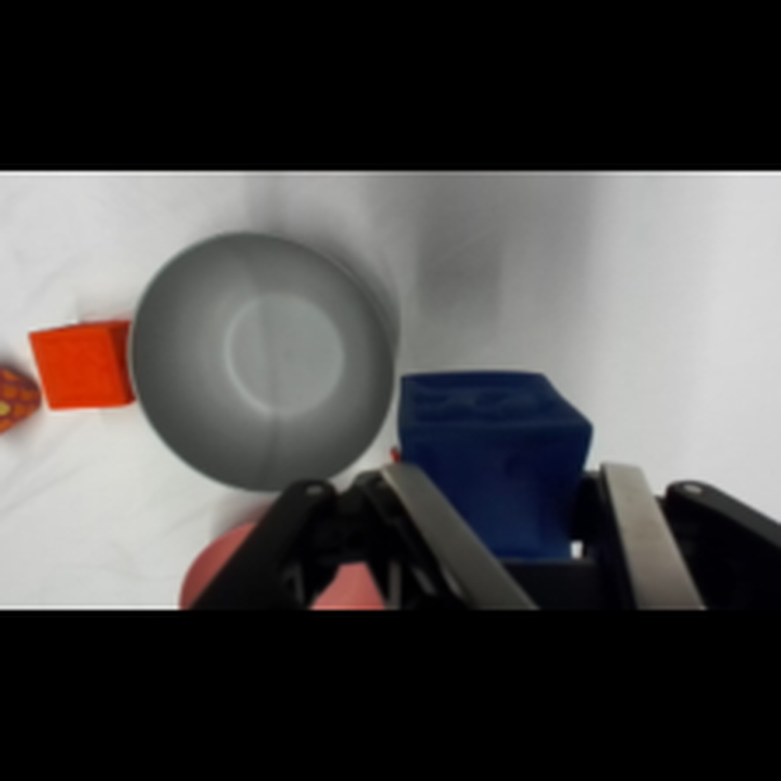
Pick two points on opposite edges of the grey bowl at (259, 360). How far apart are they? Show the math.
Real size: about 17.2 cm
Edge pixels: (140, 303), (383, 425)
Size in the image = sqrt((383 - 140)^2 + (425 - 303)^2) = 272 px
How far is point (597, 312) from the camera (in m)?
0.31
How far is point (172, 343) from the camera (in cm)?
29.5
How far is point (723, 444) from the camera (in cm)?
33.6
